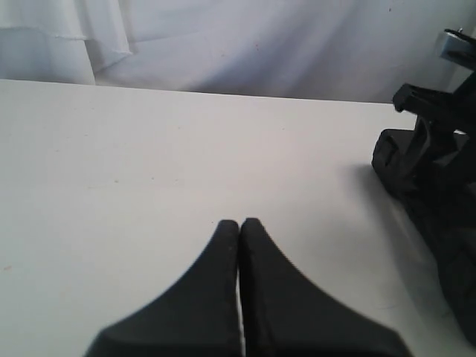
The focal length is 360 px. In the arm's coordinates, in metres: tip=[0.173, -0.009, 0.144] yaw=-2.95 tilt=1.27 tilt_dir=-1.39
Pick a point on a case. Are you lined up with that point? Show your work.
Case: at (455, 260)
Where the gripper would land if lowered straight down: below the image
Gap right in the image ≈ 0.187 m
Gap up in the image ≈ 0.118 m
Image right, in the arm's axes = (cos(yaw), sin(yaw)) = (cos(-2.95), sin(-2.95)) = (-0.982, -0.190)
Image up, in the arm's axes = (-sin(yaw), cos(yaw)) = (0.190, -0.982)
Move = gap right × image right + gap up × image up = 0.187 × (-0.982, -0.190) + 0.118 × (0.190, -0.982) = (-0.161, -0.151) m
New position = tip + move = (0.173, -0.009) + (-0.161, -0.151) = (0.012, -0.160) m
Length of the move = √((-0.161)² + (-0.151)²) = 0.221 m
Lined up (within 0.02 m)? 0.221 ≥ 0.02, so no
